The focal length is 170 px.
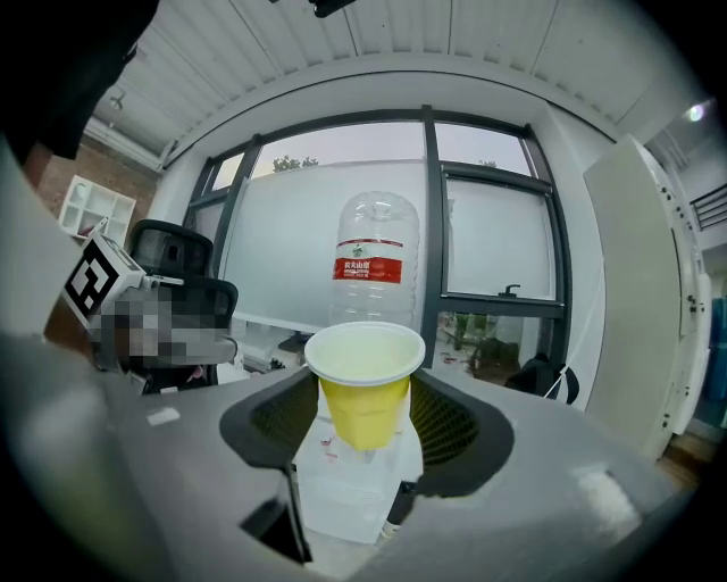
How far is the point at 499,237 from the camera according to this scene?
0.813 m

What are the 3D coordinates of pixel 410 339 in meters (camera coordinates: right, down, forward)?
(0.032, 0.036, 0.114)

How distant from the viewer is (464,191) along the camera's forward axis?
33.84 inches

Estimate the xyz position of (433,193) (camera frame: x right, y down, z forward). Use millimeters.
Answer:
(384, -521, 857)

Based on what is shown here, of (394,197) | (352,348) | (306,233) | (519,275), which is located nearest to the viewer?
(352,348)

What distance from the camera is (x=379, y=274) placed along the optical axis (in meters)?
0.377

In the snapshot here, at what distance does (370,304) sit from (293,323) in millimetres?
856

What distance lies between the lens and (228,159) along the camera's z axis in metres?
1.436

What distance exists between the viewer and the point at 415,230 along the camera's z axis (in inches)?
16.93

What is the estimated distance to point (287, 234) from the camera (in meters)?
1.108

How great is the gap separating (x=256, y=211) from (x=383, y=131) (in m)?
1.182

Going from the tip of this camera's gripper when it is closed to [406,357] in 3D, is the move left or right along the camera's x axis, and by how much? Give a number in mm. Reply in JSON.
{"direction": "right", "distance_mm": 34}

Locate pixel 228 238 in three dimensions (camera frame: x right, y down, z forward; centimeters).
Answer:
(-116.1, -41.7, 121.8)

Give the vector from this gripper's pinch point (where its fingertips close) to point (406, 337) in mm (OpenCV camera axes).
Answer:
(36, -18, 10)

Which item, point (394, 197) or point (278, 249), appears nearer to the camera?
point (394, 197)

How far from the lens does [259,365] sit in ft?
3.537

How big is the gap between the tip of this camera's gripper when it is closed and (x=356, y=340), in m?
0.020

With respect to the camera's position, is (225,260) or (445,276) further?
(225,260)

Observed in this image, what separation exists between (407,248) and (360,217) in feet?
0.445

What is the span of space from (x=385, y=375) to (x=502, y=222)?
1156 millimetres

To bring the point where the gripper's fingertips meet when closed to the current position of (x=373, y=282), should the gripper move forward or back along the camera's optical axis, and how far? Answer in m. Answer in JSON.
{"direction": "forward", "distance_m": 0.271}

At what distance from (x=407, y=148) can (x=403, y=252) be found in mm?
1085

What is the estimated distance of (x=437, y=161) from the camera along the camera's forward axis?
2.794ft

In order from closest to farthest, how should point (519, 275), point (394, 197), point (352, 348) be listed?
point (352, 348) → point (394, 197) → point (519, 275)

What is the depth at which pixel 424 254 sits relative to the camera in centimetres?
88.4
